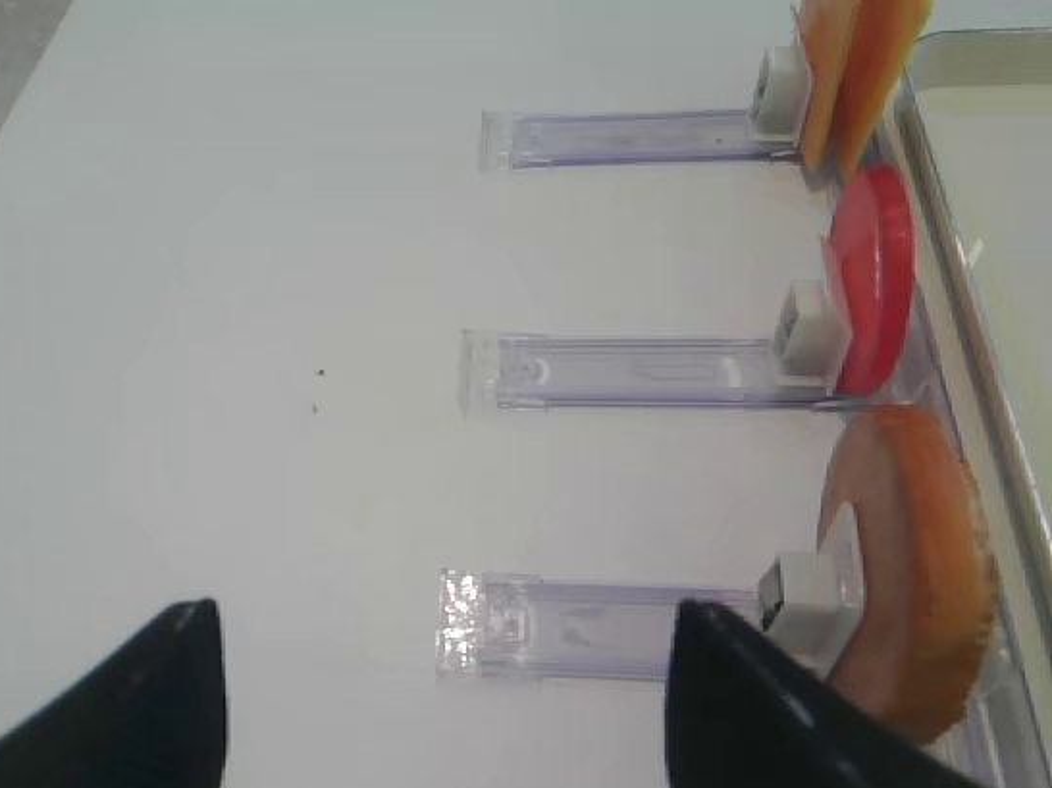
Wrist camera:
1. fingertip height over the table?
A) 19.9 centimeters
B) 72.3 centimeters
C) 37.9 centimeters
A)
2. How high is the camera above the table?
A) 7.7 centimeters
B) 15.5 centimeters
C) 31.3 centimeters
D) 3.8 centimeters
C)
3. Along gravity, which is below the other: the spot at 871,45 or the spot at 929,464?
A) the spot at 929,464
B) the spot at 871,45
B)
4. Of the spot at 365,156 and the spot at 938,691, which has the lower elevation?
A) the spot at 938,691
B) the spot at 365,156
B)
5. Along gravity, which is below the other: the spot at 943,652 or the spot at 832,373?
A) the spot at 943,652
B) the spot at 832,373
B)
